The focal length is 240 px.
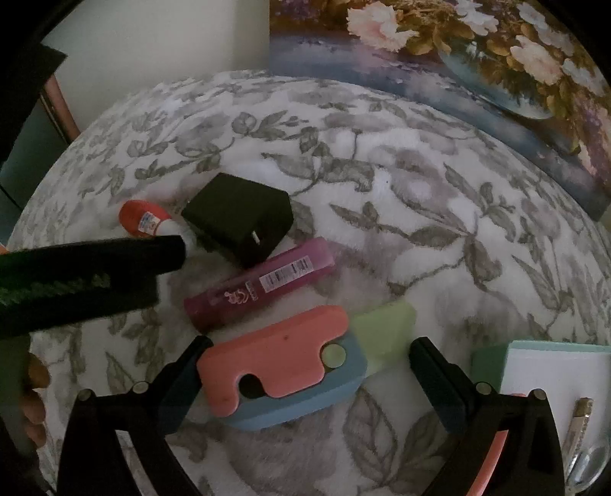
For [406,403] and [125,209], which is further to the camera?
[125,209]

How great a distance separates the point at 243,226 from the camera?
0.11 m

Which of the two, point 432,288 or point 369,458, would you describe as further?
point 432,288

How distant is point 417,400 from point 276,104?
11.11 inches

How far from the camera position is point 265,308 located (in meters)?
0.12

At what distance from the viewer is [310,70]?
0.23 metres

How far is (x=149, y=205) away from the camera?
13.1cm

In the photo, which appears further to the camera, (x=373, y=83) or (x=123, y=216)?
(x=373, y=83)

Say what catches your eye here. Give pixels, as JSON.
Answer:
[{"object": "reddish-brown wooden strip", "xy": [61, 111]}, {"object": "dark teal panel", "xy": [27, 152]}, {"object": "floral painting", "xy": [477, 50]}]

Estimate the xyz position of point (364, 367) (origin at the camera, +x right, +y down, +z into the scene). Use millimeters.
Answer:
(23, 41, 89)

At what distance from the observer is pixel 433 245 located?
0.13 metres

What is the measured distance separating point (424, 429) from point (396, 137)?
0.719 ft

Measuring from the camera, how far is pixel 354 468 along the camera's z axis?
0.08 meters

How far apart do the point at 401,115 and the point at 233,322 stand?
247 mm

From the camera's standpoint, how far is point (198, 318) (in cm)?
10.6

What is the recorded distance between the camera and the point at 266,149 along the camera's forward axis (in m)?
0.17

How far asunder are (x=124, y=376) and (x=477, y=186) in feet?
0.97

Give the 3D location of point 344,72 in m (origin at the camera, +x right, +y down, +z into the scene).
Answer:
(0.046, -0.255, 0.224)
